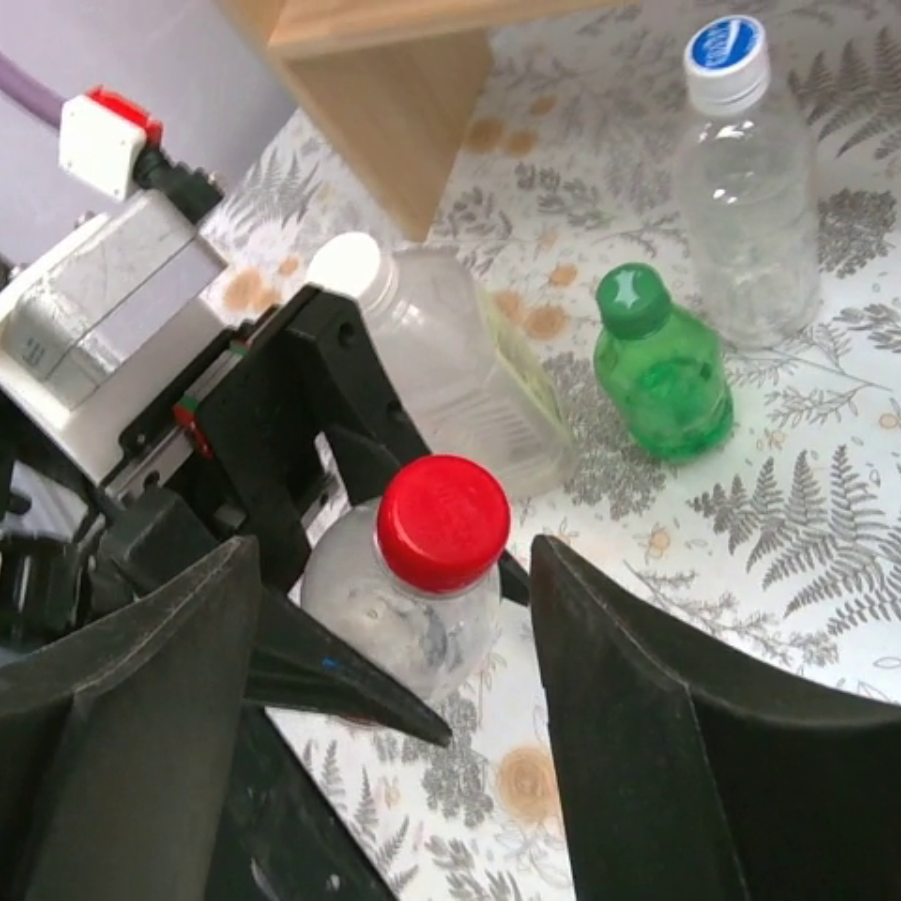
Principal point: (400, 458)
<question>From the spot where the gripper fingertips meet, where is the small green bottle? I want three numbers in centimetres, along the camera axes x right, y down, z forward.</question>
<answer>[12.4, -6.8, 20.3]</answer>
